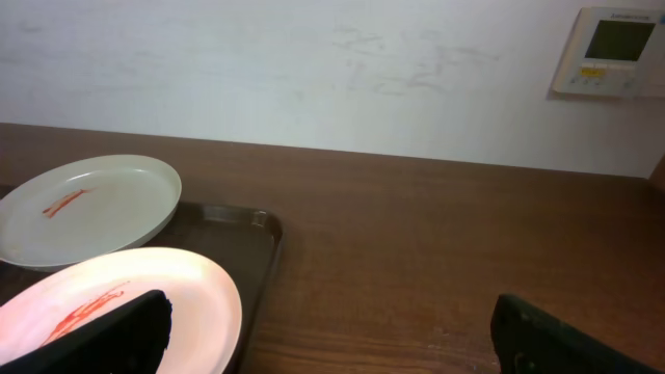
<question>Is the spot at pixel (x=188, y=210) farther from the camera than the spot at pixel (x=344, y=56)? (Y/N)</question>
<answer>N</answer>
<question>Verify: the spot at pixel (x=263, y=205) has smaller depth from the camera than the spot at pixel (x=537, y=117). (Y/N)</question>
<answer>Y</answer>
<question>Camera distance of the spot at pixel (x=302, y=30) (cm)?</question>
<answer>~53.5 cm</answer>
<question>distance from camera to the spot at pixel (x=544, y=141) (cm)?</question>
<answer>~59.5 cm</answer>
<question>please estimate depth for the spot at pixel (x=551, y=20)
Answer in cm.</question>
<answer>~50.3 cm</answer>
